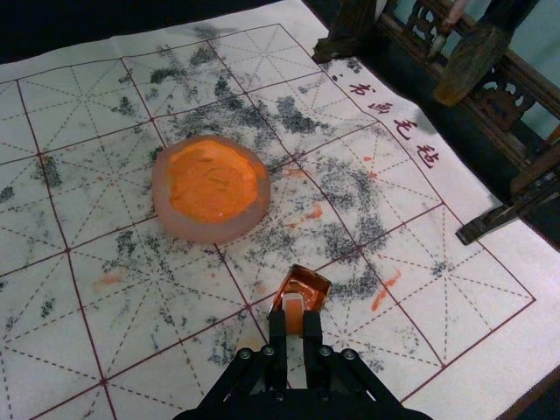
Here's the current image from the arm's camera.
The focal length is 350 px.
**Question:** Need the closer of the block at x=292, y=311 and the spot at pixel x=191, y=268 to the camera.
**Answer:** the block at x=292, y=311

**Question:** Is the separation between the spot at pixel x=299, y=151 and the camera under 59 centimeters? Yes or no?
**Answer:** yes

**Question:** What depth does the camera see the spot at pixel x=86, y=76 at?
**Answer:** approximately 34.3 centimeters

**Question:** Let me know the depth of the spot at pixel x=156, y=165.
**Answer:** approximately 28.3 centimeters

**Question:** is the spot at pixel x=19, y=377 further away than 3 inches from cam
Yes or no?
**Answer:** yes

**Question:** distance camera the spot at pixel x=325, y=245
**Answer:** approximately 27.2 centimeters

